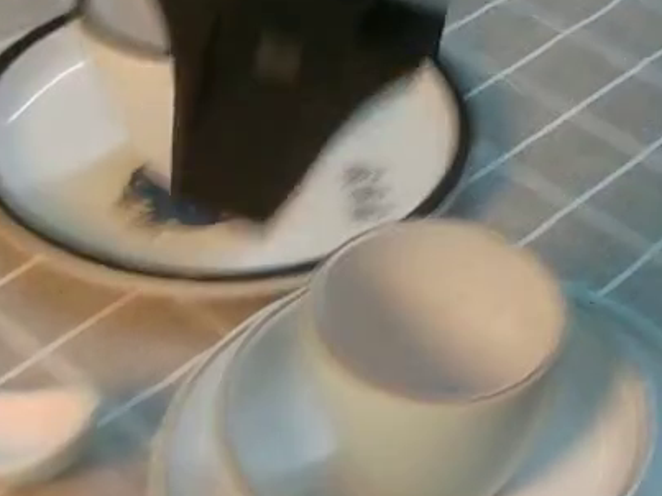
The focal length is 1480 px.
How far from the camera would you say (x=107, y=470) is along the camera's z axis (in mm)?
488

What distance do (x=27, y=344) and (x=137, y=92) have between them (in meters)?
0.093

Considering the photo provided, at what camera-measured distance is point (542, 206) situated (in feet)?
1.924

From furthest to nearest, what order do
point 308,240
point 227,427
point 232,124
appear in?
point 308,240 > point 227,427 > point 232,124

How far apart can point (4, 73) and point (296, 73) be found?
32.9 centimetres

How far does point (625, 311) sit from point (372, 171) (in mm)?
120

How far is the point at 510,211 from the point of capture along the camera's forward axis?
23.02 inches

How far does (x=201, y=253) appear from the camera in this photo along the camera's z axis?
1.819 feet

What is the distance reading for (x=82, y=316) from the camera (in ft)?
1.774

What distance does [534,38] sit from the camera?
0.674m

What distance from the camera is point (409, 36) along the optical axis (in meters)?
0.305

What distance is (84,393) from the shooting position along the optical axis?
1.626 ft

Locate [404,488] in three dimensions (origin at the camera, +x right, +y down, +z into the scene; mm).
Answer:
(21, 70, 431)

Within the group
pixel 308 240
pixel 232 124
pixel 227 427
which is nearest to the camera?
pixel 232 124

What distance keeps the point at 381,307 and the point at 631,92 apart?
25.8cm

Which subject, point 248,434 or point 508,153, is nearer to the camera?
point 248,434

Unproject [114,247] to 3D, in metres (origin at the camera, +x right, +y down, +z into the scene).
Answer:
(-0.076, 0.000, 0.552)

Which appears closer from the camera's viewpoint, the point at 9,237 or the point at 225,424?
the point at 225,424

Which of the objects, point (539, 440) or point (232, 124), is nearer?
point (232, 124)

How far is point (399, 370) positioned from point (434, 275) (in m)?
0.034

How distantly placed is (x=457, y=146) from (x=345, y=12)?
295 mm

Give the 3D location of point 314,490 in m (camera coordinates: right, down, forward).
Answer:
(-0.005, 0.073, 0.457)

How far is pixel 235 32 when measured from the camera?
0.293m
